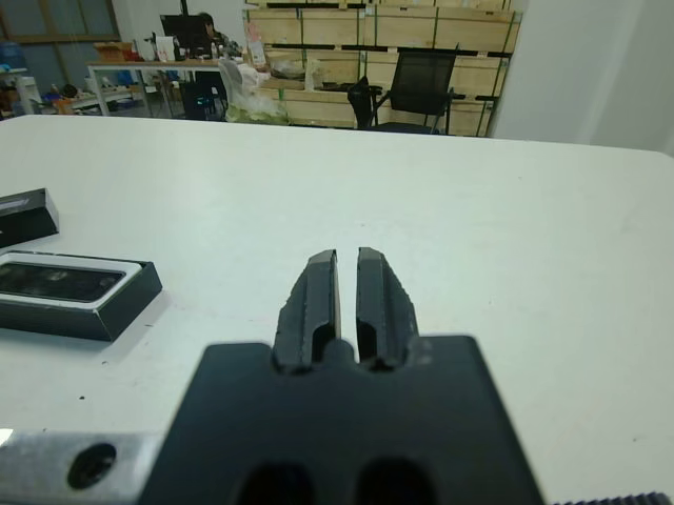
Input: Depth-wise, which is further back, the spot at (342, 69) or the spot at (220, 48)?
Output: The spot at (220, 48)
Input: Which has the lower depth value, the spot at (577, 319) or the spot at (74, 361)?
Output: The spot at (74, 361)
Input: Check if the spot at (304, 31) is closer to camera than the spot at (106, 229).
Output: No
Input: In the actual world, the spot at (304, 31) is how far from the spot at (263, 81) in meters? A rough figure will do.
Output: 0.6 m
